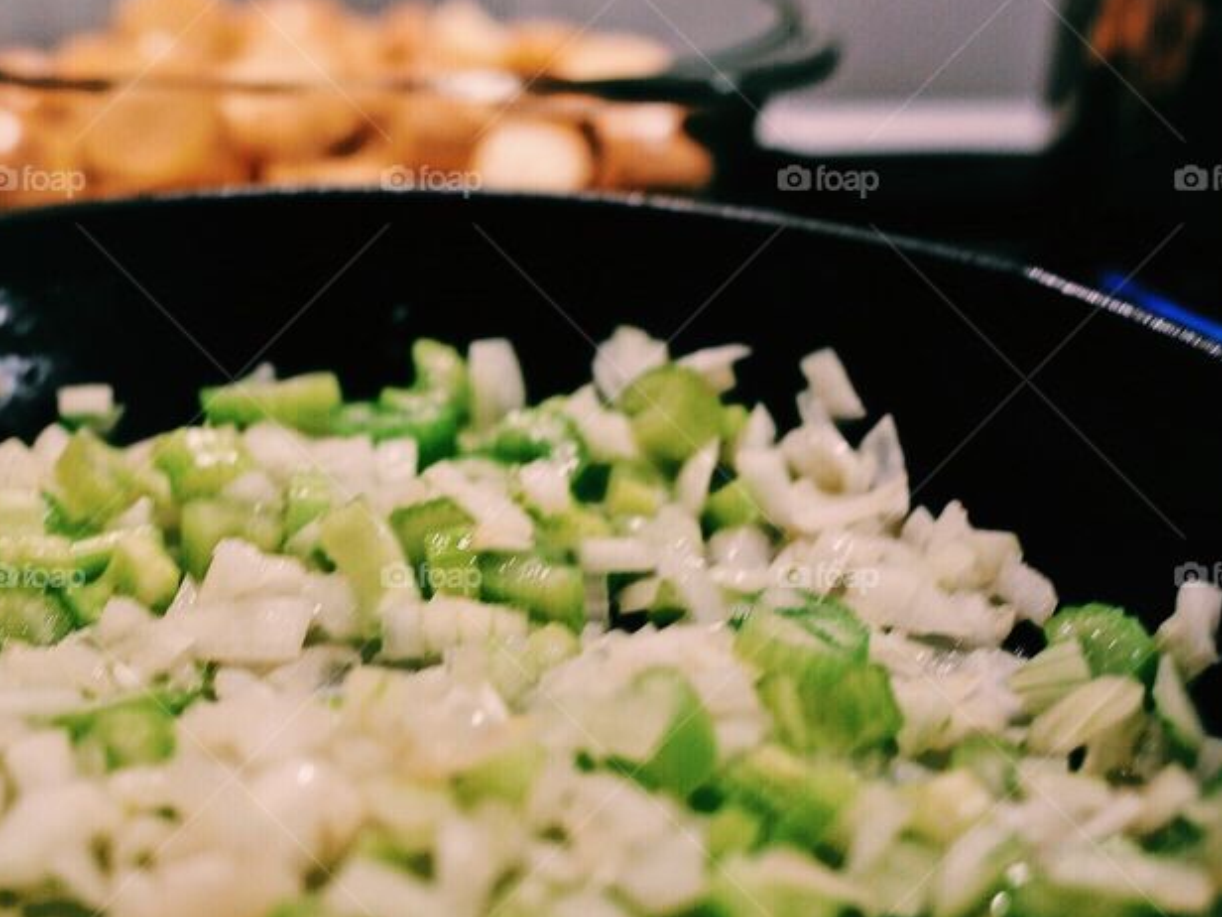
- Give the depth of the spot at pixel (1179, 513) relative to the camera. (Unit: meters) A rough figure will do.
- 0.30 meters
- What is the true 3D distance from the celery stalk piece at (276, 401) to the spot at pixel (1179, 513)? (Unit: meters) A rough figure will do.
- 0.13 meters
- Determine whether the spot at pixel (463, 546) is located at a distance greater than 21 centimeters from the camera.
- yes
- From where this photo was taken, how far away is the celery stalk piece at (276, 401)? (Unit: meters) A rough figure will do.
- 0.34 meters
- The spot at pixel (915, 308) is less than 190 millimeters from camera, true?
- no
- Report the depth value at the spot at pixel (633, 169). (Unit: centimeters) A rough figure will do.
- 43 centimeters
